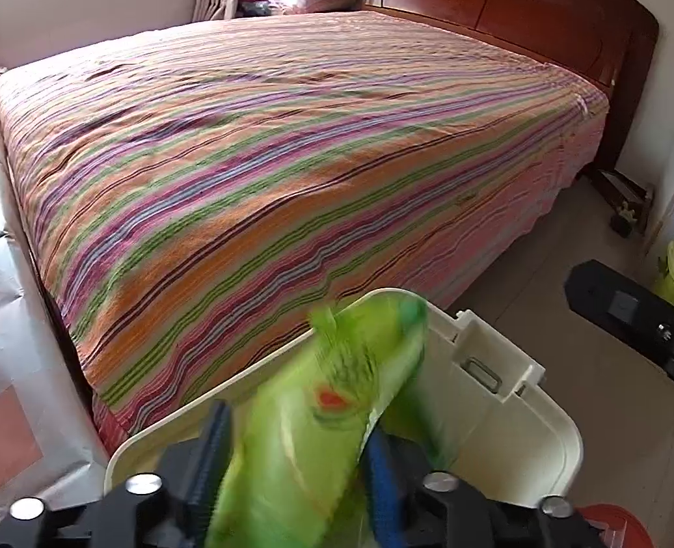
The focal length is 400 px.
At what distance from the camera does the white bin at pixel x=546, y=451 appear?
7.8 inches

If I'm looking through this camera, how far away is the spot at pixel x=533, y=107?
31.9 inches

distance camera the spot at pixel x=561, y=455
7.4 inches

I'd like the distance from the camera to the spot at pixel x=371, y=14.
73.9 inches

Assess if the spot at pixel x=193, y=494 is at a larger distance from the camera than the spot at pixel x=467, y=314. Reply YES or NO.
NO

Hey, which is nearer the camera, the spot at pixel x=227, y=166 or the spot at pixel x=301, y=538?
the spot at pixel x=301, y=538

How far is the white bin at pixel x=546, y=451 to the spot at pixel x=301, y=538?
7.5 inches

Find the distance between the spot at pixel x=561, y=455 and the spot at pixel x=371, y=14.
90.0 inches

